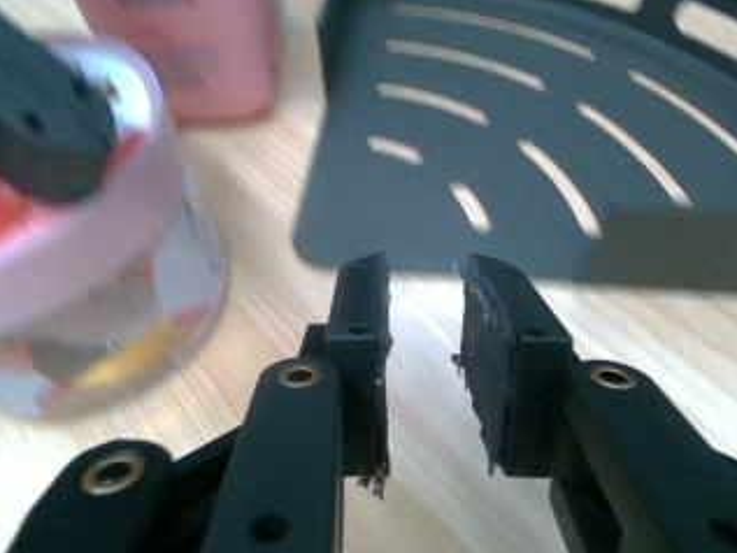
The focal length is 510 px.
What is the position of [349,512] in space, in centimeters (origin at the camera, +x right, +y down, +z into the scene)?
(-0.5, 6.3, 13.4)

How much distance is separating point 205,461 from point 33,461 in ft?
0.380

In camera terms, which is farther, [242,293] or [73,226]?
[242,293]

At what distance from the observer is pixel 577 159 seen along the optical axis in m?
0.210

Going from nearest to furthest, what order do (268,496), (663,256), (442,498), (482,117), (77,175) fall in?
(268,496), (77,175), (442,498), (663,256), (482,117)

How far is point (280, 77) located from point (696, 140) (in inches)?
7.69

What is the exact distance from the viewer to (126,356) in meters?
0.141

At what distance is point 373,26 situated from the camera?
28.1 cm

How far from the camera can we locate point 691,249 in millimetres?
152

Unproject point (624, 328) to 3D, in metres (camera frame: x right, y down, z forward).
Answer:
(0.083, 0.017, 0.162)

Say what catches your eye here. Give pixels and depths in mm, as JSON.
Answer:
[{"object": "pink bottle", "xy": [191, 54], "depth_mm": 204}, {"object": "pink-lidded tub", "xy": [36, 247], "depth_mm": 101}]

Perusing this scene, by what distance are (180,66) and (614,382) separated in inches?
8.05

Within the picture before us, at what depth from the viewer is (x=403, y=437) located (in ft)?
0.479

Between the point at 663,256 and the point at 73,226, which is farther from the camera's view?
the point at 663,256

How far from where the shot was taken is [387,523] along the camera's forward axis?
13.2 centimetres

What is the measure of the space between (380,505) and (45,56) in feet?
0.413

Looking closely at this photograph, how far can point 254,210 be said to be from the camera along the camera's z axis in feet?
0.664

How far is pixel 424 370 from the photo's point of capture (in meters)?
0.157
